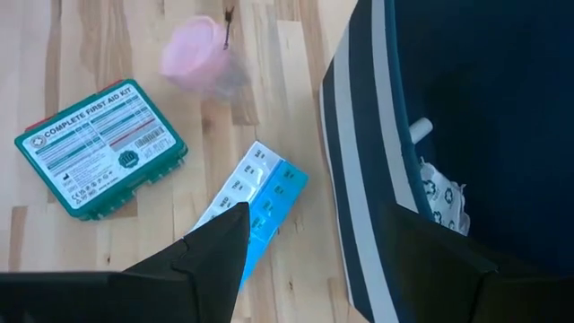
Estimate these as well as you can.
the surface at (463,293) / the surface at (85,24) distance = 53 cm
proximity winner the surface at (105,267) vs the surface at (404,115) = the surface at (404,115)
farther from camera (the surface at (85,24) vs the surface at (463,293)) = the surface at (85,24)
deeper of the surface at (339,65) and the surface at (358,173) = the surface at (339,65)
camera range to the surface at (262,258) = 40 cm
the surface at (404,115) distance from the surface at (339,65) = 18 cm
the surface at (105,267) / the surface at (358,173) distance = 32 cm
